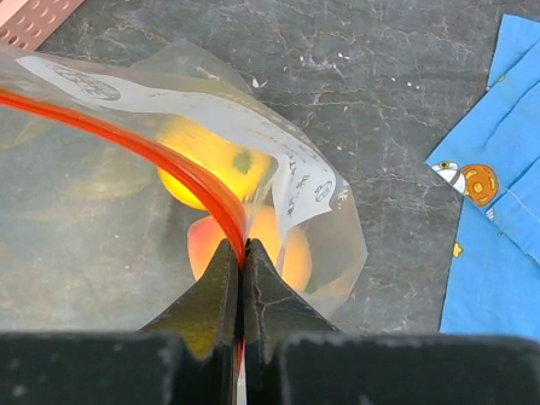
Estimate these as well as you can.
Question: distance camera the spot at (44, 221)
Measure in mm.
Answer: Approximately 366 mm.

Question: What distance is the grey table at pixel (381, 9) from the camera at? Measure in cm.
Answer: About 38.2 cm.

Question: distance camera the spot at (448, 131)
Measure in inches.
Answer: Maybe 15.3 in.

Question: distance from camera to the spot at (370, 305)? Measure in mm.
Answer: Around 385 mm.

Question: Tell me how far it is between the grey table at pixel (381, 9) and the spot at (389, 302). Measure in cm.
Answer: I get 23.8 cm.

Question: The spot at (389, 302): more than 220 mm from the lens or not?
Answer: Yes

